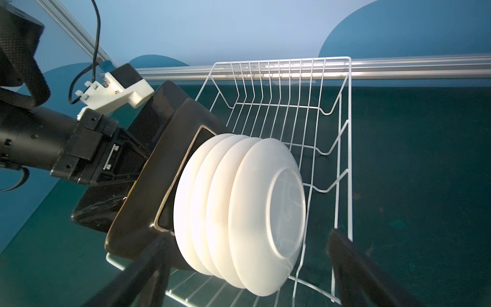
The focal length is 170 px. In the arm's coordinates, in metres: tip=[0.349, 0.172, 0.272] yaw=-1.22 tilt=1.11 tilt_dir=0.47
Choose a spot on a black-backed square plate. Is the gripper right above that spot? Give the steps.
Black-backed square plate: pixel (92, 209)
Spot straight below the gripper: (275, 262)
Offset right in the image ≈ -0.197 m
Offset up in the image ≈ 0.042 m
Image right, in the arm's axes = (cos(yaw), sin(yaw)) = (cos(-1.22), sin(-1.22)) = (0.344, -0.939)
Image up, in the arm's axes = (-sin(yaw), cos(yaw)) = (0.939, 0.344)
Move = offset right × image right + offset up × image up = -0.197 × (0.344, -0.939) + 0.042 × (0.939, 0.344) = (-0.028, 0.199) m
New position = tip + move = (0.349, 0.172) + (-0.028, 0.199) = (0.321, 0.371) m
Length of the move = √((-0.028)² + 0.199²) = 0.201 m
Lined up (within 0.02 m)? 0.201 ≥ 0.02, so no
